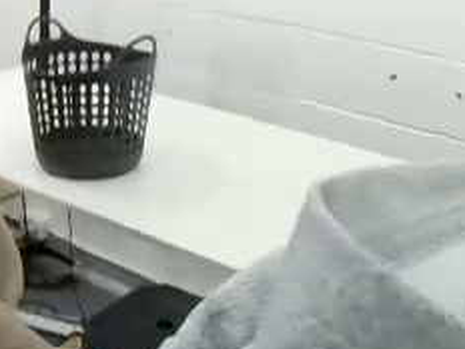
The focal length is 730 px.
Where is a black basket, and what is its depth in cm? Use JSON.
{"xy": [89, 91], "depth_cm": 119.3}
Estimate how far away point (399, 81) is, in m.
1.66
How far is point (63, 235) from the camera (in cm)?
264.8
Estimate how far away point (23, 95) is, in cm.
165.8
